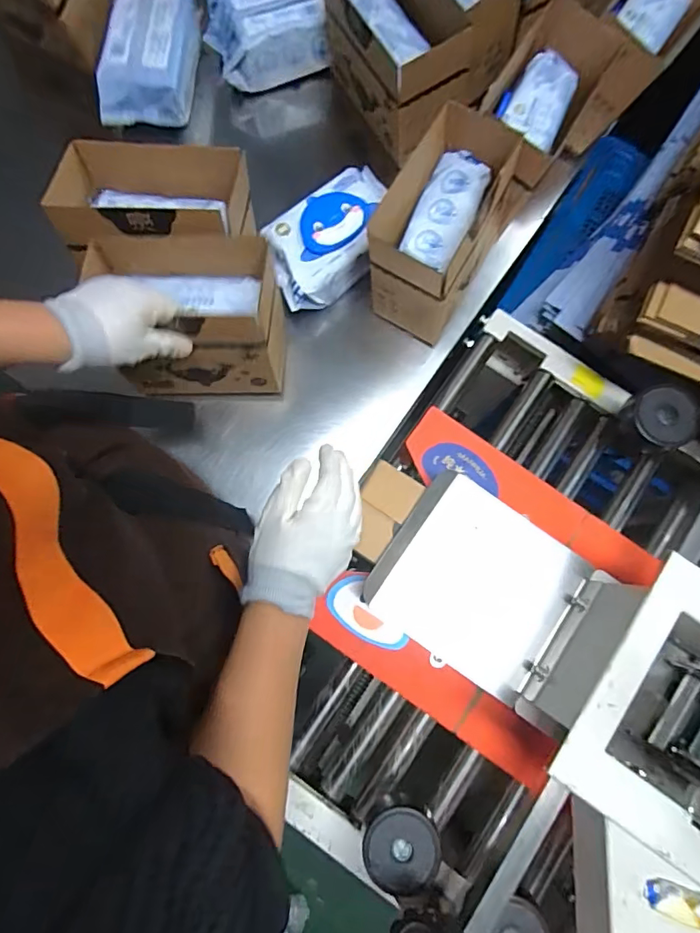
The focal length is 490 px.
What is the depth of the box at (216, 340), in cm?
57.4
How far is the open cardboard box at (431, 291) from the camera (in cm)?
60.3
